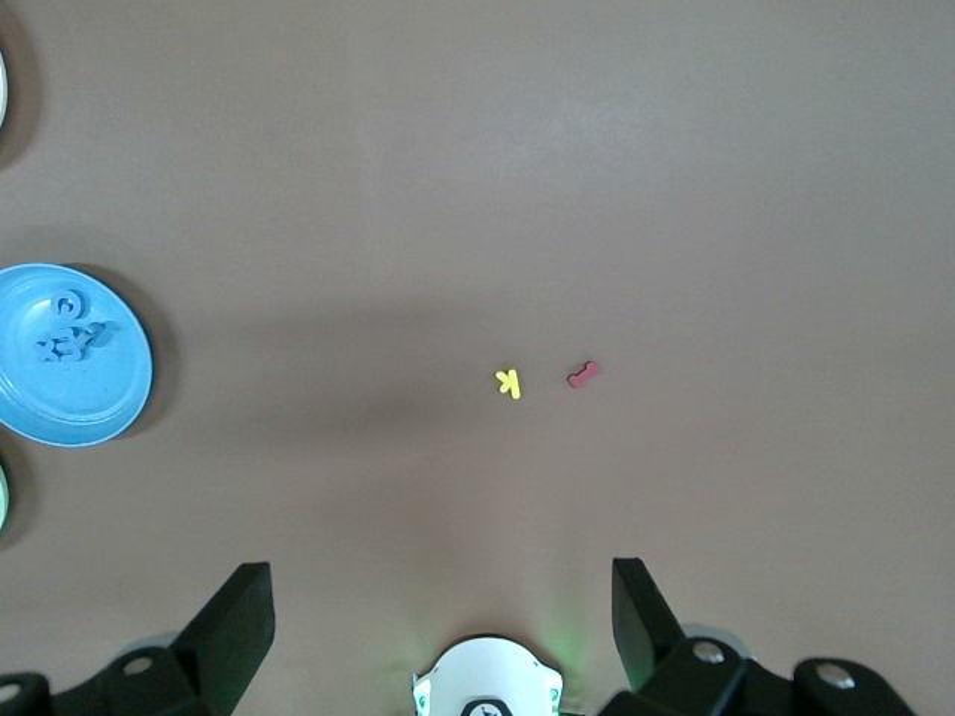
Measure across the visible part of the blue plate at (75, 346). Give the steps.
Actual size: about 19.4 cm
Edges: (76, 270), (76, 446)
Size in the image = 446 - 270 = 176 px
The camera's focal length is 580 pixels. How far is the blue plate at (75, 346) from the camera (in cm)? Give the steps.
Depth = focal length * actual size / size in the image = 580 * 19.4 / 176 = 63.9 cm
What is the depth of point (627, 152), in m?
0.576
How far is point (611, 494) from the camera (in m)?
0.675
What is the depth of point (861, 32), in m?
0.549
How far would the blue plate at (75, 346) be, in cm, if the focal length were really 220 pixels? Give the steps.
Depth = focal length * actual size / size in the image = 220 * 19.4 / 176 = 24.2 cm
